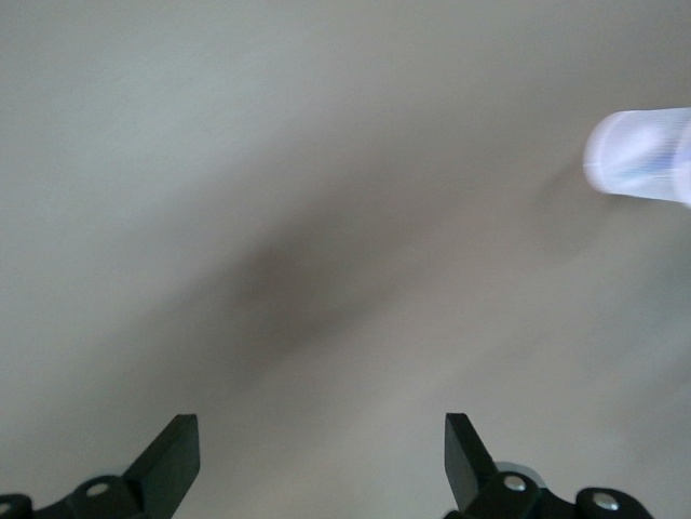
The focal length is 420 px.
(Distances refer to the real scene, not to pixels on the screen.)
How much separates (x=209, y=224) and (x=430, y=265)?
0.203m

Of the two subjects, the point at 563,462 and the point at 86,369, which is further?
the point at 563,462

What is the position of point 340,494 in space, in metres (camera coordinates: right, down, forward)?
(-0.009, 0.249, 0.450)

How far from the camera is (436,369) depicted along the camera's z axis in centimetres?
43.6

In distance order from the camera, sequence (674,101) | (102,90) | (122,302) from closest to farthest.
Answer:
(102,90) < (122,302) < (674,101)

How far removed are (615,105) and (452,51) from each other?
18.2 centimetres

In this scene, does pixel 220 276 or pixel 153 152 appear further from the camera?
pixel 220 276

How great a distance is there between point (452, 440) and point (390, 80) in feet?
0.971

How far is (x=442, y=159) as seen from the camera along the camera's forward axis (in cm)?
37.6

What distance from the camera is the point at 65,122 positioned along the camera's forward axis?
0.973 ft

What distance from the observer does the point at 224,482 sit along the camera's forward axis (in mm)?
410

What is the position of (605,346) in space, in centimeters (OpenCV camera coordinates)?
(30.1, 9.7, 48.8)

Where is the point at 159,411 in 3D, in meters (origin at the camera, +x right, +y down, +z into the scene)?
(-0.170, 0.132, 0.373)

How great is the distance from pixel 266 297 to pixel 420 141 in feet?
0.634

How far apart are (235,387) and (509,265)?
292mm

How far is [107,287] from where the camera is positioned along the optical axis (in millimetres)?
334

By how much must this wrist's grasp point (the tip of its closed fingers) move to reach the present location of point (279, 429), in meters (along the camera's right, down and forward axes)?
(-0.058, 0.100, 0.245)

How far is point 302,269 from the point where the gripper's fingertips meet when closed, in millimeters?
217

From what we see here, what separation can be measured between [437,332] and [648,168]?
23.9 cm

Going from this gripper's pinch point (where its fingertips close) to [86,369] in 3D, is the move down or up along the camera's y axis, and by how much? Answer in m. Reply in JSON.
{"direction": "down", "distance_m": 0.026}

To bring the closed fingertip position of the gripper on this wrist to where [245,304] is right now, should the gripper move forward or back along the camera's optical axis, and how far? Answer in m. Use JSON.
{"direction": "forward", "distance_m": 0.202}

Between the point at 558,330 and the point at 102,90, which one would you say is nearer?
the point at 102,90

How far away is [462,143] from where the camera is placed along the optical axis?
0.376 meters

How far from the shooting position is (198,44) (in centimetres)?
30.4

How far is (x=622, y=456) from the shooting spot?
55.1 cm

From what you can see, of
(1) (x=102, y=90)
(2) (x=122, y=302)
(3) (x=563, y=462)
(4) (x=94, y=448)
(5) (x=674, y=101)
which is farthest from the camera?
(3) (x=563, y=462)

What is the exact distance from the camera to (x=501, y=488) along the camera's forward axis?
4.03 inches
